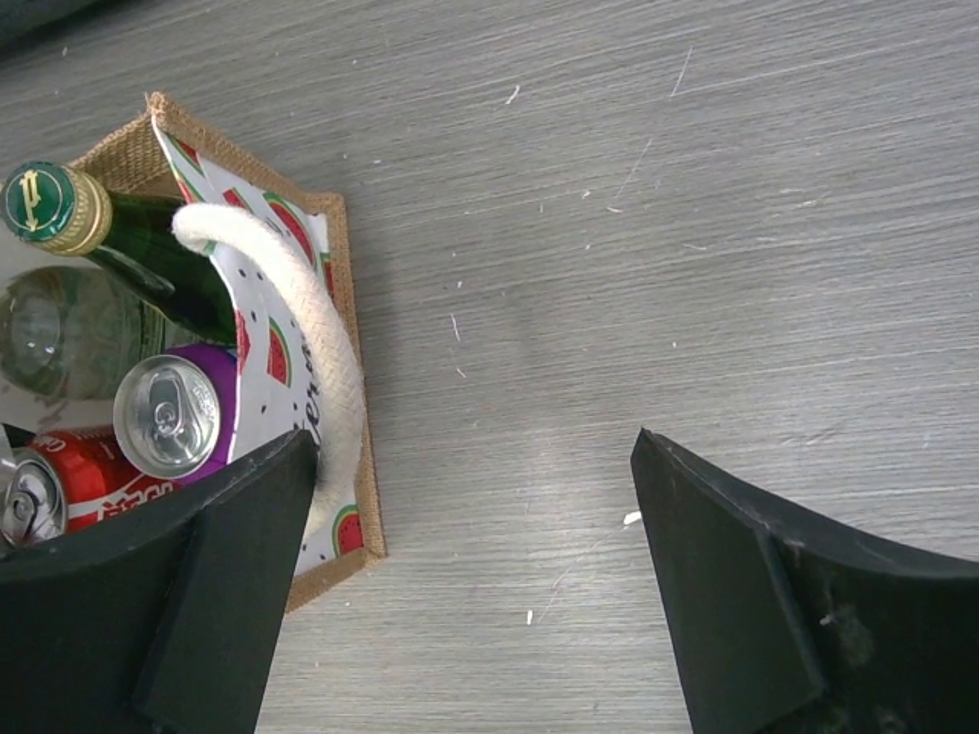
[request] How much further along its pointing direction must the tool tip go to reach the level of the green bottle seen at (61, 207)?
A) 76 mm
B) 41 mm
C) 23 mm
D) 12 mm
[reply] A
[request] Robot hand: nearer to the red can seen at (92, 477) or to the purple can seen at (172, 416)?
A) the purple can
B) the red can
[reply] A
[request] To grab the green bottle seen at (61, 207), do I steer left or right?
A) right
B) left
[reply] B
